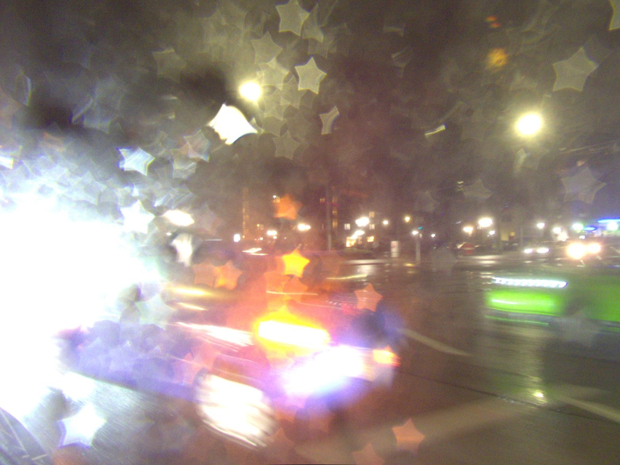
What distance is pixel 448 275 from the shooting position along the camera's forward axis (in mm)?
20619

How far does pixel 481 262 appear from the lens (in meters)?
20.0

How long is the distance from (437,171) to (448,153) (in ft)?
14.7

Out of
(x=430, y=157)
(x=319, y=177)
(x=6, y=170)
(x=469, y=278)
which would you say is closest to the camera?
(x=469, y=278)

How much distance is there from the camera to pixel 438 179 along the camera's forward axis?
62.0 meters

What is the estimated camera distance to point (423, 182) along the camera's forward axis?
6550 cm

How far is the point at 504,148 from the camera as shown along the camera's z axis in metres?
44.3

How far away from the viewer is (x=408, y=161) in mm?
68489

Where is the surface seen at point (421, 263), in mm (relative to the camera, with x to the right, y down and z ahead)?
(9153, 2486, 31607)

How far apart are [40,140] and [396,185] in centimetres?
5372

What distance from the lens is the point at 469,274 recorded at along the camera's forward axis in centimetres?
2020

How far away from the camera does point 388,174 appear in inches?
2627

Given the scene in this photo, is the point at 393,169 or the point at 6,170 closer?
the point at 6,170

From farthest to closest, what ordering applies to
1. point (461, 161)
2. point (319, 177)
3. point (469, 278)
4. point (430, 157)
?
point (319, 177), point (430, 157), point (461, 161), point (469, 278)

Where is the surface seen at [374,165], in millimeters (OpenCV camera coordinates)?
(12766, -12799, 75516)

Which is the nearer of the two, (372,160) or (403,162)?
(403,162)

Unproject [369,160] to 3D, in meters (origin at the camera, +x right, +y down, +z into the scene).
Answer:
(11.82, -13.70, 75.55)

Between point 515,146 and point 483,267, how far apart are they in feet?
127

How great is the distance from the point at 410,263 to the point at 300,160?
3711 cm

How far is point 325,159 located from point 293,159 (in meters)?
32.9

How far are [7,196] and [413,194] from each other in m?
57.3

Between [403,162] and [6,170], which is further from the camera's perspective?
[403,162]

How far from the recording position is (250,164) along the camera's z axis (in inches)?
1281
